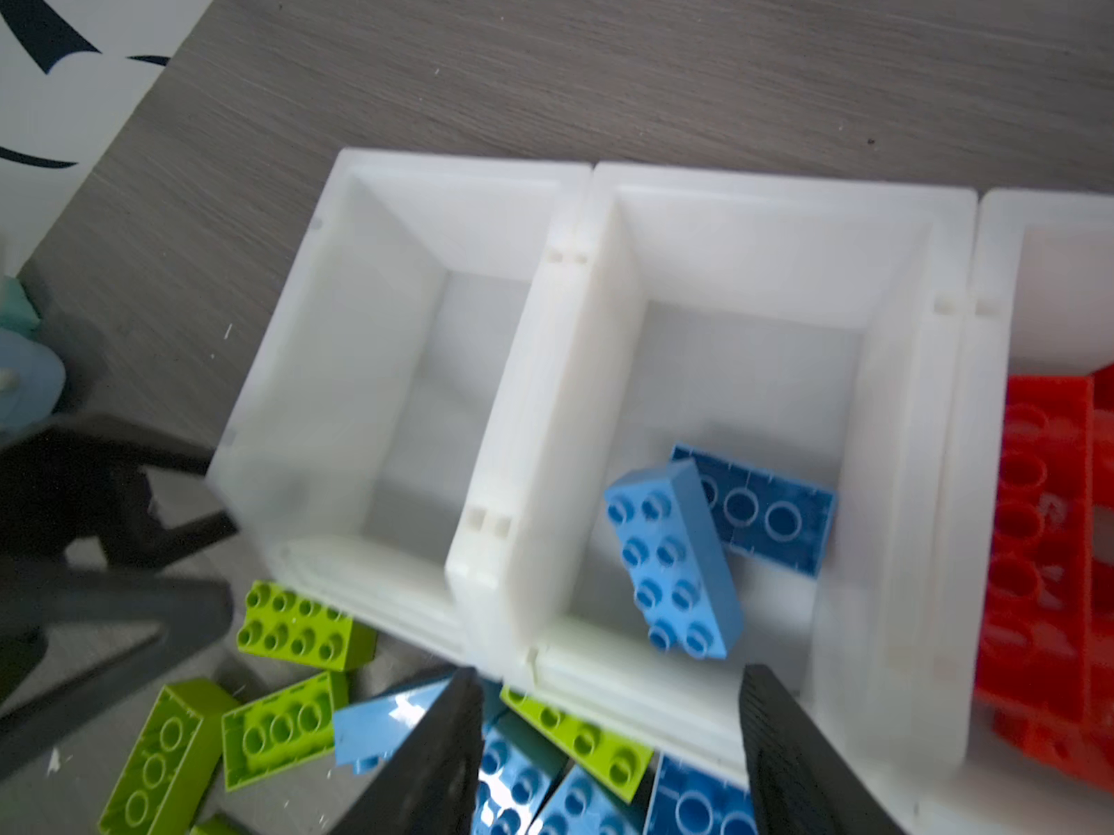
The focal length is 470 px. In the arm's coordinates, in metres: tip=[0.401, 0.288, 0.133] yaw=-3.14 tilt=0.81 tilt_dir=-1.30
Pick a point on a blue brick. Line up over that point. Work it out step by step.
Blue brick: at (674, 558)
Going straight down, the gripper lands at: (671, 638)
Gap right in the picture ≈ 0.004 m
Gap up in the picture ≈ 0.025 m
Picture right, in the arm's axes = (cos(yaw), sin(yaw)) = (cos(-3.14), sin(-3.14)) = (-1.000, -0.002)
Picture up, in the arm's axes = (-sin(yaw), cos(yaw)) = (0.002, -1.000)
Move = gap right × picture right + gap up × picture up = 0.004 × (-1.000, -0.002) + 0.025 × (0.002, -1.000) = (-0.004, -0.025) m
Goal = tip + move = (0.401, 0.288) + (-0.004, -0.025) = (0.397, 0.263) m
Distance to move = √((-0.004)² + (-0.025)²) = 0.025 m
Lined up before the move (within 0.02 m)? 0.025 ≥ 0.02, so no
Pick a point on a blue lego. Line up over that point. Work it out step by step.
Blue lego: at (771, 514)
Going straight down, the gripper lands at: (671, 638)
Gap right in the picture ≈ 0.039 m
Gap up in the picture ≈ 0.041 m
Picture right, in the arm's axes = (cos(yaw), sin(yaw)) = (cos(-3.14), sin(-3.14)) = (-1.000, -0.002)
Picture up, in the arm's axes = (-sin(yaw), cos(yaw)) = (0.002, -1.000)
Move = gap right × picture right + gap up × picture up = 0.039 × (-1.000, -0.002) + 0.041 × (0.002, -1.000) = (-0.039, -0.041) m
Goal = tip + move = (0.401, 0.288) + (-0.039, -0.041) = (0.362, 0.247) m
Distance to move = √((-0.039)² + (-0.041)²) = 0.057 m
Lined up before the move (within 0.02 m)? 0.057 ≥ 0.02, so no
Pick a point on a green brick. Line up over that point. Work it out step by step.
Green brick: at (177, 749)
Going straight down, the gripper lands at: (671, 638)
Gap right in the picture ≈ -0.241 m
Gap up in the picture ≈ -0.054 m
Picture right, in the arm's axes = (cos(yaw), sin(yaw)) = (cos(-3.14), sin(-3.14)) = (-1.000, -0.002)
Picture up, in the arm's axes = (-sin(yaw), cos(yaw)) = (0.002, -1.000)
Move = gap right × picture right + gap up × picture up = -0.241 × (-1.000, -0.002) + (-0.054) × (0.002, -1.000) = (0.241, 0.054) m
Goal = tip + move = (0.401, 0.288) + (0.241, 0.054) = (0.642, 0.342) m
Distance to move = √(0.241² + 0.054²) = 0.247 m
Lined up before the move (within 0.02 m)? 0.247 ≥ 0.02, so no
